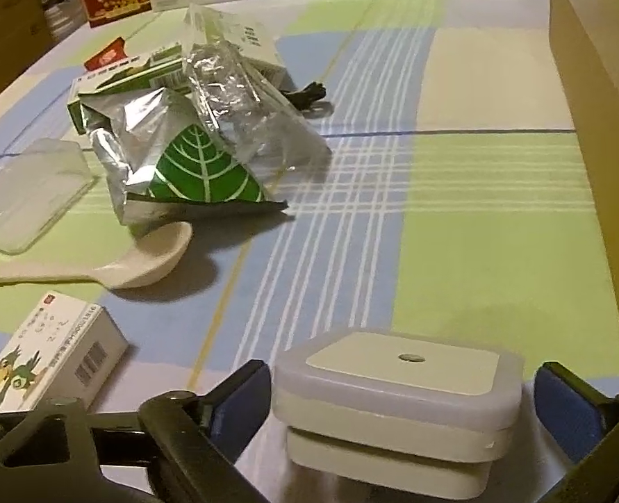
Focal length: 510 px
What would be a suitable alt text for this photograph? A robotic gripper is positioned around a white rounded device on a checked cloth, with assorted packaging and a spoon nearby.
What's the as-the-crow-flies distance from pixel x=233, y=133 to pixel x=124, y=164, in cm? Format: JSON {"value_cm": 6.6}
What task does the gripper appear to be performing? Grasping the white, rounded square object.
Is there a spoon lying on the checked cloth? Yes, there is.
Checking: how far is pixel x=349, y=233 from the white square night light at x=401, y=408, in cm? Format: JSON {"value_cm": 14.8}
